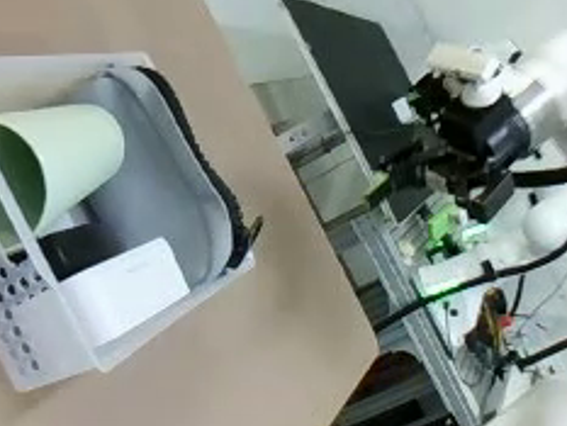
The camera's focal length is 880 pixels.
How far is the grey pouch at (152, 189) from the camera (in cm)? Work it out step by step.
Real span ≈ 18.3 cm
Endpoints: (90, 82), (204, 280)
Span in pixels = √((204 - 90)² + (280 - 82)²) = 228 px
Depth = focal length × real span / span in pixels = 880 × 18.3 / 228 = 70.6 cm
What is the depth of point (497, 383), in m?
2.383
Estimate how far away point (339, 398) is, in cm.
99.5
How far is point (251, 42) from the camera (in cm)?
188.5
